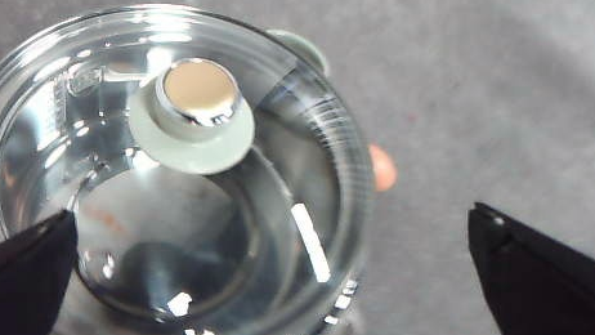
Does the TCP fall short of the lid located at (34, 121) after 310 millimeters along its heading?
no

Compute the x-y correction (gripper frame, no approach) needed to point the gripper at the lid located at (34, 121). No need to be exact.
0.15 meters left, then 0.06 meters down

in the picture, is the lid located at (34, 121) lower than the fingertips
no

